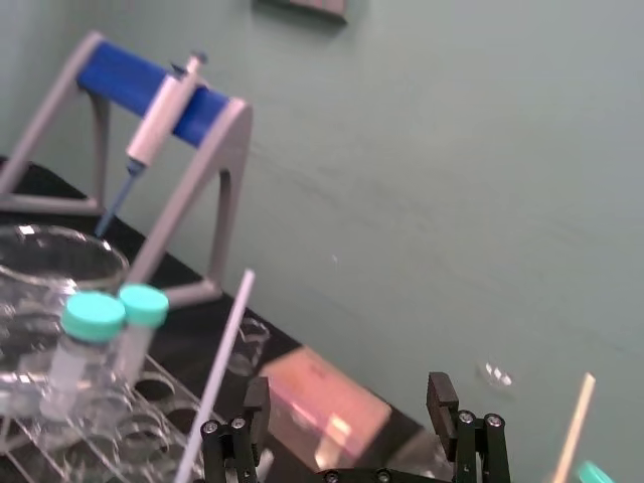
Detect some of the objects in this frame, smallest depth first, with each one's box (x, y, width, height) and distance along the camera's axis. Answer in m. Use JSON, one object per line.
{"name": "white plastic stick", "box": [174, 270, 81, 213], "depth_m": 0.240}
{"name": "glass beaker", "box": [0, 225, 129, 153], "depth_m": 0.317}
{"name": "wooden stick", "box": [552, 372, 44, 111], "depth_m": 0.337}
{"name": "pipette", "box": [95, 53, 112, 184], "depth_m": 0.446}
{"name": "blue and gray pipette stand", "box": [0, 32, 253, 276], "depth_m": 0.449}
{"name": "small clear glass beaker", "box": [227, 317, 44, 59], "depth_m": 0.464}

